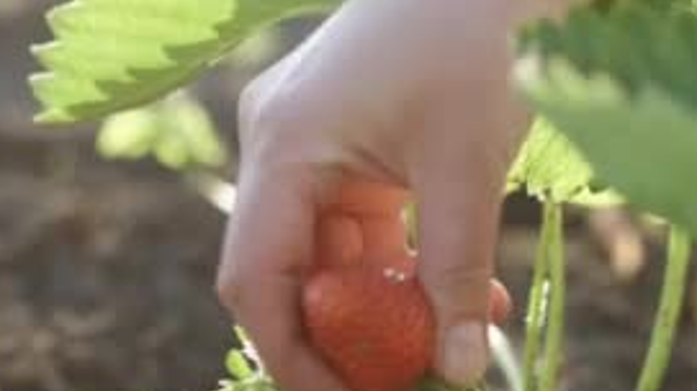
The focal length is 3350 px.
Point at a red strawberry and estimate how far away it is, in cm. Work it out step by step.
Location: (371, 327)
Edge pixels: (309, 276), (425, 374)
Span in pixels = sqrt((425 - 309)^2 + (374 - 276)^2) = 152 px
Real span: about 3.5 cm
Depth = focal length * real span / span in pixels = 3350 * 3.5 / 152 = 77.1 cm
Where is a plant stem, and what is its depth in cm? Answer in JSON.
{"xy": [646, 376], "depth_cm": 91.5}
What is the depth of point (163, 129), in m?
1.212
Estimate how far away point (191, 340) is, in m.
1.219
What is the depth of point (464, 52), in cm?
73.9
